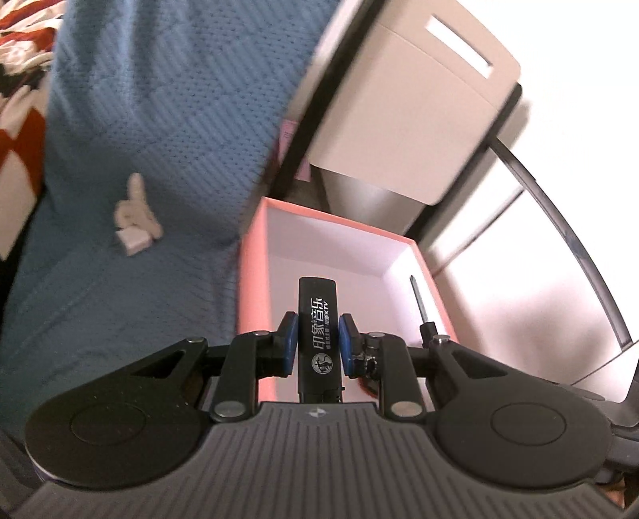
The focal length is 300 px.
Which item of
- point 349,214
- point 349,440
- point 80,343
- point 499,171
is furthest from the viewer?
point 349,214

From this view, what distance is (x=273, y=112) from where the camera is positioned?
356 mm

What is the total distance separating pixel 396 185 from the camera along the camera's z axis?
501 millimetres

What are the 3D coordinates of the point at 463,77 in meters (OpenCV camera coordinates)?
(0.233, -0.270, 0.367)

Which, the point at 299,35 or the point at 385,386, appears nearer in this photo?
the point at 385,386

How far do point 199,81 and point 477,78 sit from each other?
16.52 inches

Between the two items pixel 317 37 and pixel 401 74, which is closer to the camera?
pixel 317 37

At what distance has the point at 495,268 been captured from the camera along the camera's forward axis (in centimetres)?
50.4

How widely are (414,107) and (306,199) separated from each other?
96.8 centimetres

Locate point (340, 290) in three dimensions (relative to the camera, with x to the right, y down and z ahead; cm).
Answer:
(4.3, 7.9, 54.6)

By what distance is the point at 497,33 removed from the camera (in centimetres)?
52.2

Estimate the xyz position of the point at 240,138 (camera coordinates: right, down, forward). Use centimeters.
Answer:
(-10.4, -15.0, 37.5)

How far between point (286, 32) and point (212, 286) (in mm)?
366

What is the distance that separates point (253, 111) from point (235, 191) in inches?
5.02

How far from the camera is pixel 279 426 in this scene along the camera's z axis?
0.175ft

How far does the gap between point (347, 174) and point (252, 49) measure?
246 millimetres

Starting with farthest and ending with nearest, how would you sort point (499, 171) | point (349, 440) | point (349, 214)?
point (349, 214), point (499, 171), point (349, 440)

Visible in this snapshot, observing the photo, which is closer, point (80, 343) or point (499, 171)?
point (80, 343)

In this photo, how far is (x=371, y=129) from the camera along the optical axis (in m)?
0.41

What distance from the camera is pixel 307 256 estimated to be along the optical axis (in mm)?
541

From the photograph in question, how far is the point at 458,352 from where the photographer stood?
0.08 meters

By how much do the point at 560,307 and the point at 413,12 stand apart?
514 mm

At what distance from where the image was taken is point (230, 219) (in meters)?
0.47
